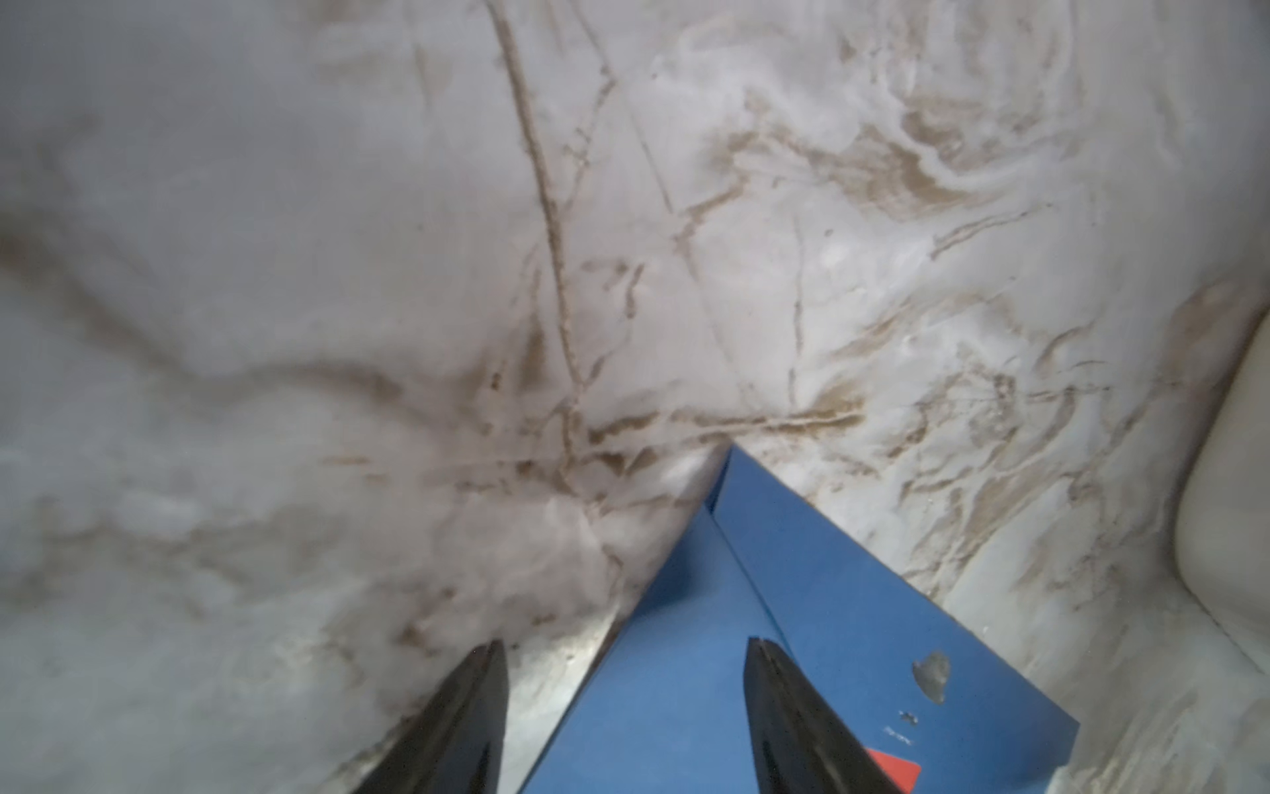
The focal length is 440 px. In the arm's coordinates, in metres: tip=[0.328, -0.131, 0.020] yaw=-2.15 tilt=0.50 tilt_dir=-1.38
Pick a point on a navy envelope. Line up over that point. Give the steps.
Navy envelope: at (764, 572)
Going straight down, the gripper lands at: (611, 632)
Error right in the image ≈ 0.042 m
Error up in the image ≈ 0.007 m
Image right, in the arm's axes = (cos(yaw), sin(yaw)) = (cos(-2.15), sin(-2.15)) = (-0.547, -0.837)
Image up, in the arm's axes = (-sin(yaw), cos(yaw)) = (0.837, -0.547)
Move = error right × image right + error up × image up = 0.042 × (-0.547, -0.837) + 0.007 × (0.837, -0.547) = (-0.017, -0.039) m
Target = tip + move = (0.328, -0.131) + (-0.017, -0.039) = (0.311, -0.170) m
Distance to move = √((-0.017)² + (-0.039)²) = 0.043 m
Lined up to begin with (within 0.02 m)? 0.043 ≥ 0.02, so no
